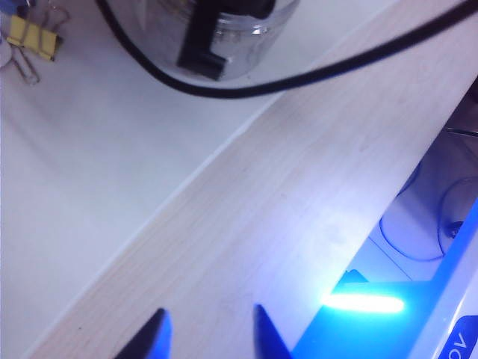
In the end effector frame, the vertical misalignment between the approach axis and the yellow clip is 5.4cm up.
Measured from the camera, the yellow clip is 20.1cm away.
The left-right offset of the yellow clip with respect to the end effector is 11.3cm to the left.
